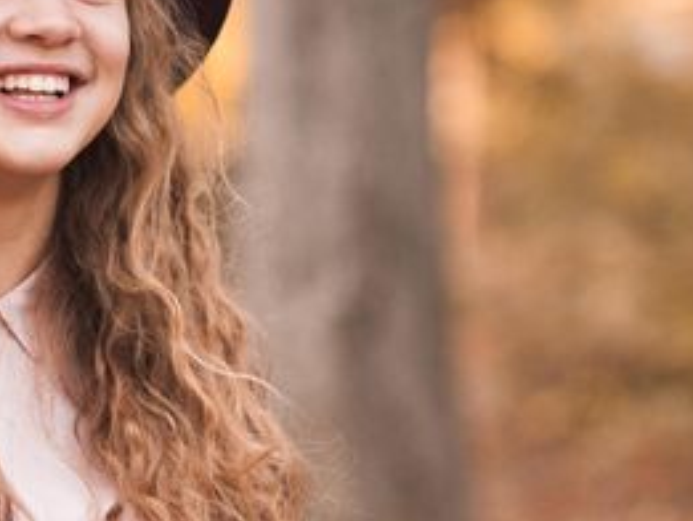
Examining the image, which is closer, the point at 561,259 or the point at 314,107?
the point at 314,107

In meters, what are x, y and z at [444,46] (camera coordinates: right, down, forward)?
(0.91, -2.00, 18.93)

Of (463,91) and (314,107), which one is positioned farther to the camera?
(463,91)

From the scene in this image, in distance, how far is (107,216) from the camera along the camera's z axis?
8.73ft

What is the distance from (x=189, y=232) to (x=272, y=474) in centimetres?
37

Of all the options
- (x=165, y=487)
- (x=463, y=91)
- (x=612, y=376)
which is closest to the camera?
(x=165, y=487)

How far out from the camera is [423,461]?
882cm

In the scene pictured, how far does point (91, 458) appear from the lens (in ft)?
7.97

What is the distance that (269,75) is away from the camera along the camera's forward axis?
8.80 m

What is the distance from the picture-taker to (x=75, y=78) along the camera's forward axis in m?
2.45

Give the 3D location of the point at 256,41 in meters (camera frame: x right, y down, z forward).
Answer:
(-0.40, -0.97, 8.86)

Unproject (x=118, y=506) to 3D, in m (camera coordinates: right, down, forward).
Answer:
(-0.28, 0.30, 2.39)

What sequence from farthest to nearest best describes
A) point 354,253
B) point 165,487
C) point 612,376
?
1. point 612,376
2. point 354,253
3. point 165,487

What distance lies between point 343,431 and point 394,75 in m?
1.58

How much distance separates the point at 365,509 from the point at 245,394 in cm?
599

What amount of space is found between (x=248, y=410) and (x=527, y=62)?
14263 mm

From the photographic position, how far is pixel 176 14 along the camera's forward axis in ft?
8.93

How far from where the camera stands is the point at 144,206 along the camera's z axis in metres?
2.65

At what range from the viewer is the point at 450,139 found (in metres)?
19.5

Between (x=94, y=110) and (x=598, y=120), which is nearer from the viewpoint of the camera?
(x=94, y=110)

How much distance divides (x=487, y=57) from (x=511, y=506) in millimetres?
6644

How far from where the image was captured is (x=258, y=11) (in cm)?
881

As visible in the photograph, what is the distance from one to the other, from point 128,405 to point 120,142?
1.31ft
